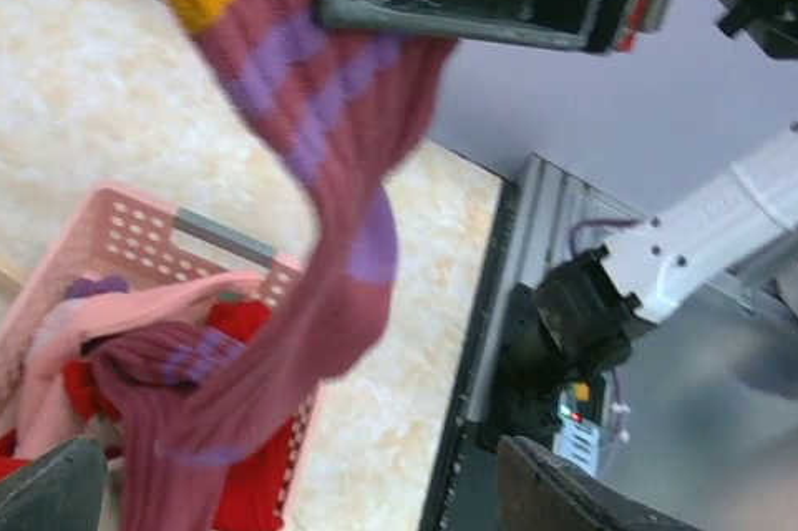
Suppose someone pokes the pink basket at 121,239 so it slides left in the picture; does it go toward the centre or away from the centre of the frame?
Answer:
away from the centre
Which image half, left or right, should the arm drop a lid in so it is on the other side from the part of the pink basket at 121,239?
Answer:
right
